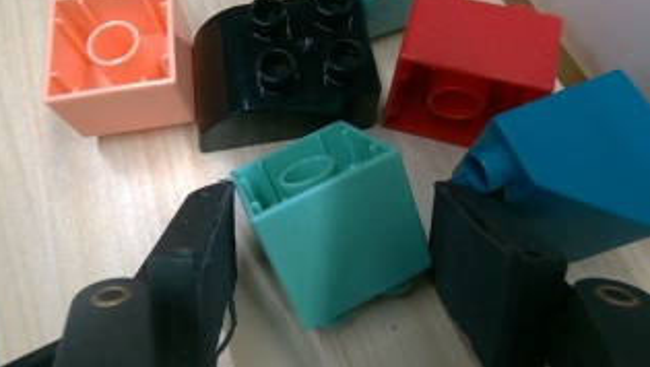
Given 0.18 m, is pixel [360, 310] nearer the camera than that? yep
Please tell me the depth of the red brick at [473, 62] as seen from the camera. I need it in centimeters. 9.4 cm
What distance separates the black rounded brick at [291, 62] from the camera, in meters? 0.104 m
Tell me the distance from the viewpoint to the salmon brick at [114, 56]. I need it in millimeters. 113 mm
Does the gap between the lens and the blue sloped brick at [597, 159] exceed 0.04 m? yep
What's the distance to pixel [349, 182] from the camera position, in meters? 0.078 m
